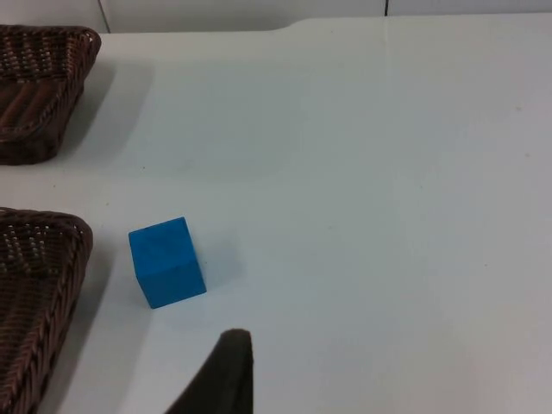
1. Would the blue cube at (167, 260) make it through a 20 mm-wide passage?
no
